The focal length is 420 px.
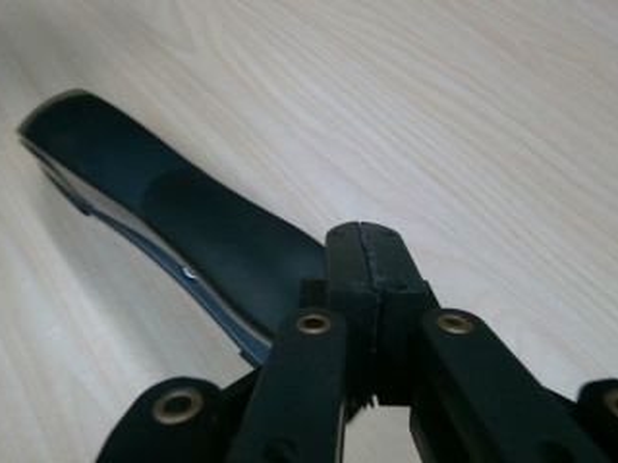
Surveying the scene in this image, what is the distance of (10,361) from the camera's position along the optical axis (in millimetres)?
224

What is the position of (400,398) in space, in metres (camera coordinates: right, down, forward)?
(0.018, 0.033, 0.082)

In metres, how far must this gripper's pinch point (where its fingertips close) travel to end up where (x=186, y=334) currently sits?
0.145

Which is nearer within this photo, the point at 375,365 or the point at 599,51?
the point at 375,365

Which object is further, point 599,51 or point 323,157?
point 599,51

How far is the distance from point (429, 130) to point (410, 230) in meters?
0.076

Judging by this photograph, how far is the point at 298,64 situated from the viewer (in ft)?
1.002

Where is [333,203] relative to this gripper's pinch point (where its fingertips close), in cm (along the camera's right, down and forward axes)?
(0.3, -2.3, 14.2)

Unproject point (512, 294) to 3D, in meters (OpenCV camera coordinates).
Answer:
(0.111, 0.034, 0.225)

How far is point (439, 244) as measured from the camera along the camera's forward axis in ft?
0.787

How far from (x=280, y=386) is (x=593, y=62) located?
346 millimetres

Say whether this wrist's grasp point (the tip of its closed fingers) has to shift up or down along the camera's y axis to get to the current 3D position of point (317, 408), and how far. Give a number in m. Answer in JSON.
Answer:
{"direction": "down", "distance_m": 0.017}

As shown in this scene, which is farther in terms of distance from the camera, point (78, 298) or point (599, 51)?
point (599, 51)

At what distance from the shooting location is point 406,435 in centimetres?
19.8

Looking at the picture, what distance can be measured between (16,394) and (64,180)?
11.3 centimetres

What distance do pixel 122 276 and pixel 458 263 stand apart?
0.624 feet

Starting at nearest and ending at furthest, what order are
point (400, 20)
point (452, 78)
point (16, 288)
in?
point (16, 288), point (452, 78), point (400, 20)

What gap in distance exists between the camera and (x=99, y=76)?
1.017ft

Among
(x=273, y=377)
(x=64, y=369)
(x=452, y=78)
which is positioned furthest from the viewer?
(x=452, y=78)

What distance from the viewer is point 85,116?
22.3 cm

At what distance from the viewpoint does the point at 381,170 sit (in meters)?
0.263

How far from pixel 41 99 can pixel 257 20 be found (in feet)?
0.552

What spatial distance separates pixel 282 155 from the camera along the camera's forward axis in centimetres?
27.2

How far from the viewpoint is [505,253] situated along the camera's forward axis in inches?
9.25

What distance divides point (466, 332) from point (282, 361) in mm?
31

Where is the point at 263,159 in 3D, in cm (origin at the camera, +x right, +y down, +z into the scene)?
(-2.9, -4.6, 27.1)

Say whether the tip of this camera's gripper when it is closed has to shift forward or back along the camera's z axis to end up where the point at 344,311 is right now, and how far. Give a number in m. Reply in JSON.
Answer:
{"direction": "back", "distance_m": 0.032}
